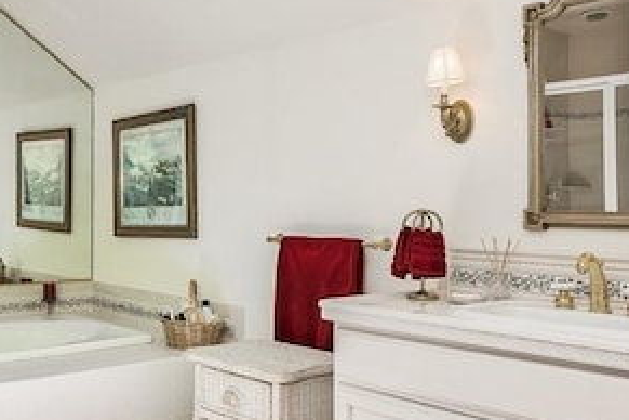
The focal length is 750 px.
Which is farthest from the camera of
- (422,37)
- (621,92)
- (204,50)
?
(204,50)

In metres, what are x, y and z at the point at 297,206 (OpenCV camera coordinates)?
(-0.08, -0.01, 3.24)

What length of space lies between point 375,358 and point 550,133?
36.0 inches

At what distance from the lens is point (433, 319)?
2115 mm

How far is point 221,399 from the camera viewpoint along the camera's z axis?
9.32 feet

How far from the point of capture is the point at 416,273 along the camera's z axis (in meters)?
2.50

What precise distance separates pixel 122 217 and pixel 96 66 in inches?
33.5

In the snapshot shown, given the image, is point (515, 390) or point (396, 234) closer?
point (515, 390)

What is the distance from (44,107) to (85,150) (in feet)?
1.10

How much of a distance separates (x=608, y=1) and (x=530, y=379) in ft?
3.89

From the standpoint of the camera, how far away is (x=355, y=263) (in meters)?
2.94

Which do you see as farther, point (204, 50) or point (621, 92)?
point (204, 50)

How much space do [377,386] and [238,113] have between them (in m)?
1.64

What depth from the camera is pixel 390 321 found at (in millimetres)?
2223

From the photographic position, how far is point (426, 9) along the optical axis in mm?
2796

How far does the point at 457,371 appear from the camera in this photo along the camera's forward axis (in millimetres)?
2073

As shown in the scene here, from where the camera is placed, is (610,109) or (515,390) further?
(610,109)

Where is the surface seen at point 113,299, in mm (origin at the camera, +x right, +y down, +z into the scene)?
(-1151, 513, 4169)

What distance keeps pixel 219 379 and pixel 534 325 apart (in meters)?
1.34

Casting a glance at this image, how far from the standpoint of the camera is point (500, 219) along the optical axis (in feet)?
8.58

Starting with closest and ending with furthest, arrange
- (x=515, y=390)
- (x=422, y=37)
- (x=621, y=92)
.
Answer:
(x=515, y=390) → (x=621, y=92) → (x=422, y=37)

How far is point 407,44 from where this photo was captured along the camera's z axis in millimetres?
2862

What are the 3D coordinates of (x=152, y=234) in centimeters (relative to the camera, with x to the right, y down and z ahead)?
(-87, 13, 391)
